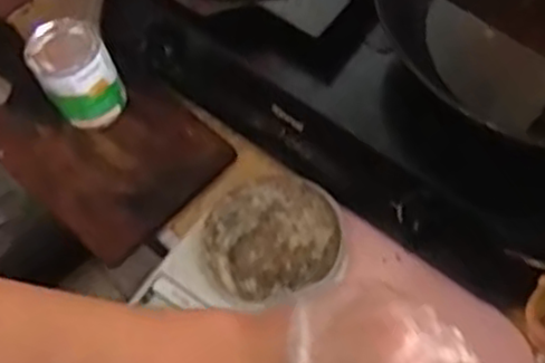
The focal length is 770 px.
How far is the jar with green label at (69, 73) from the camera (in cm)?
81.1
